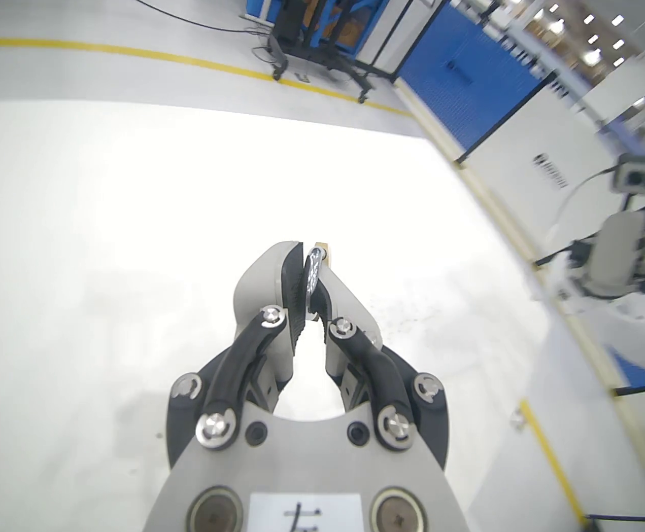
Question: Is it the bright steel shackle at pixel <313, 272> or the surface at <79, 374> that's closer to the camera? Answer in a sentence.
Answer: Between the surface at <79, 374> and the bright steel shackle at pixel <313, 272>, the nearer to the camera turns out to be the bright steel shackle at pixel <313, 272>.

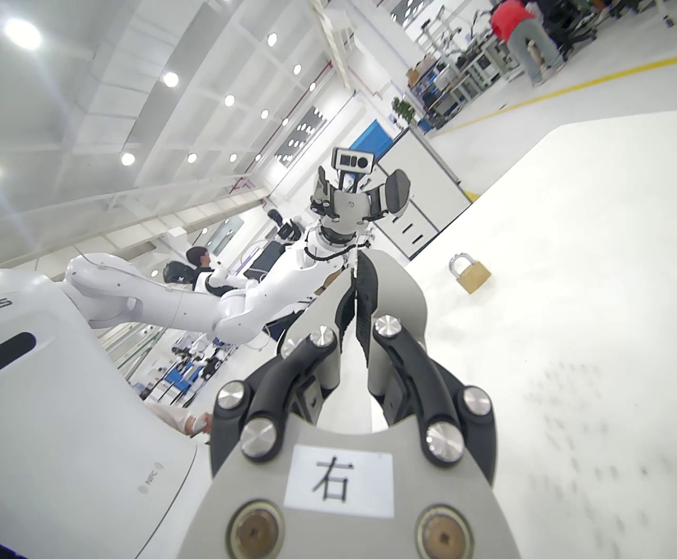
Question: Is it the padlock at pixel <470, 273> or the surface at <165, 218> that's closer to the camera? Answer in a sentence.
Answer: Between the surface at <165, 218> and the padlock at pixel <470, 273>, the nearer to the camera turns out to be the padlock at pixel <470, 273>.

